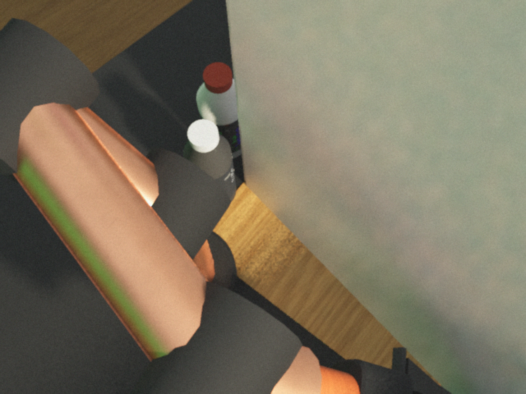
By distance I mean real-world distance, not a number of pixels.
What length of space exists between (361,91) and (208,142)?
0.878 feet

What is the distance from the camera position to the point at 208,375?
41.7 centimetres

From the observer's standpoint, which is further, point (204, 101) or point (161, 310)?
point (204, 101)

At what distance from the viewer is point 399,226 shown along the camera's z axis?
0.499 meters

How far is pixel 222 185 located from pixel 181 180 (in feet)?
0.620

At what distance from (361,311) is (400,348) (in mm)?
157

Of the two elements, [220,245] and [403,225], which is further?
[220,245]

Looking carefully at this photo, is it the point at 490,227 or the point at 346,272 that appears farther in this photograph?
the point at 346,272

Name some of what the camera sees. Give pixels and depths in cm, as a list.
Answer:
- bottle [211,154]: 66.4 cm

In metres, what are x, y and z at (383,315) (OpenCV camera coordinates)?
(0.128, 0.126, 0.697)

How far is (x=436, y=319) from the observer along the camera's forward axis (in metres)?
0.574

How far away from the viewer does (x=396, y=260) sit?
55.3 cm

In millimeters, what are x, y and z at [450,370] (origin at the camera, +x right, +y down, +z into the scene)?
(183, 169, 639)

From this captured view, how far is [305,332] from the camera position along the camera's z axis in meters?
0.725

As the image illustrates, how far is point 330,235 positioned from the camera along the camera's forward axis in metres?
0.654

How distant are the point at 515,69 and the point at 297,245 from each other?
497 mm

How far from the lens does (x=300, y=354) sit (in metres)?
0.476

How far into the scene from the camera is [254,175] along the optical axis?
2.390 ft
